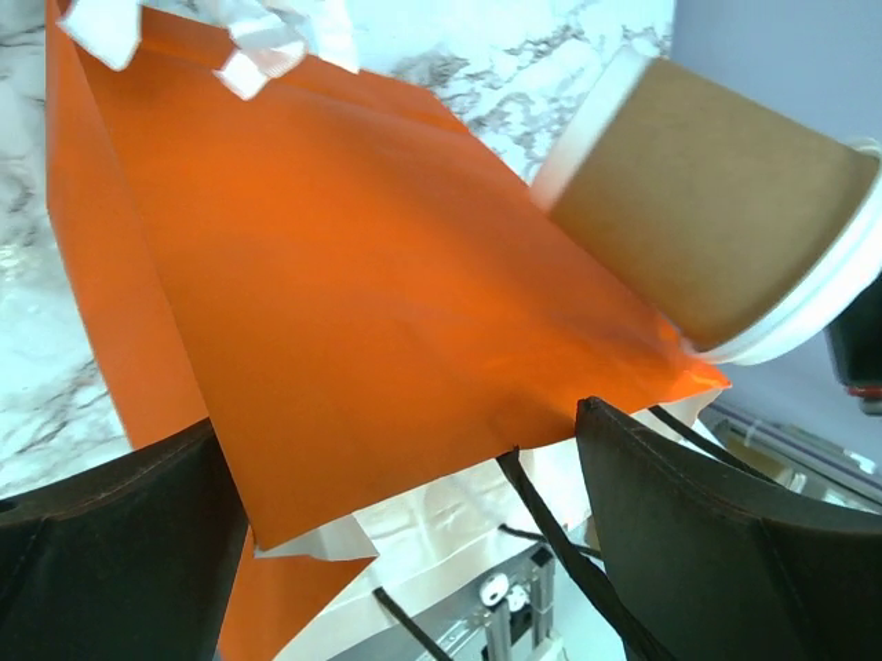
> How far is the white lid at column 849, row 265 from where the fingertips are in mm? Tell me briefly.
Close to 128 millimetres.
